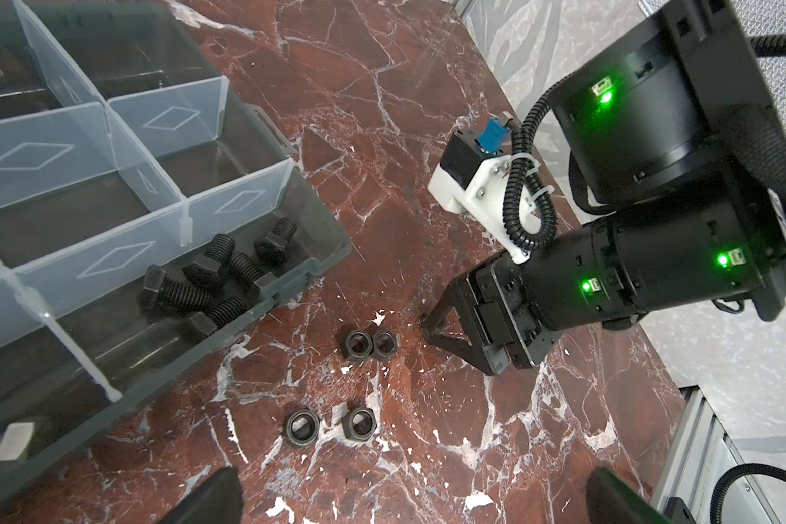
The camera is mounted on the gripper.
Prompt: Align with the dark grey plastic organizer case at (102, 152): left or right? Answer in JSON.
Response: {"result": "left"}

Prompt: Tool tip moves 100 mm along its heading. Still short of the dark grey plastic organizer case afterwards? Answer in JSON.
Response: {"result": true}

